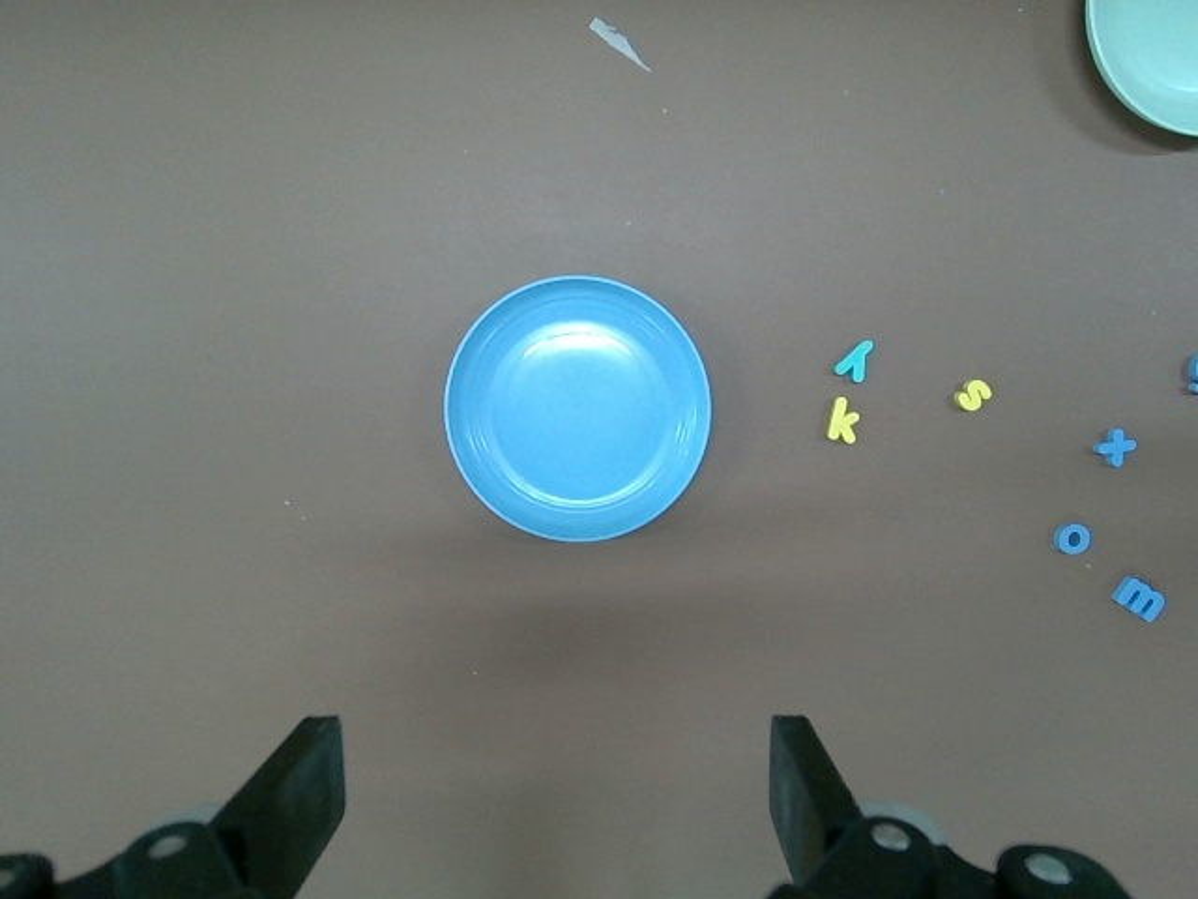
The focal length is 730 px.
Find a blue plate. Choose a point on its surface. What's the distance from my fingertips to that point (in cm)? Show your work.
Where the fingertips would meet: at (559, 732), depth ≈ 16.4 cm
Blue plate: at (575, 392), depth ≈ 55.5 cm
Ahead = object depth - fingertip depth = 55.5 - 16.4 = 39.1 cm
Right of the fingertips ≈ -1.2 cm
Down from the fingertips ≈ -11.2 cm
Straight-line distance = √(ahead² + right² + down²) = √(39.1² + (-1.2)² + (-11.2)²) = 40.7 cm
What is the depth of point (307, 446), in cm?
56.2
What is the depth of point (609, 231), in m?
0.54
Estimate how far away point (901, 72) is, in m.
0.53
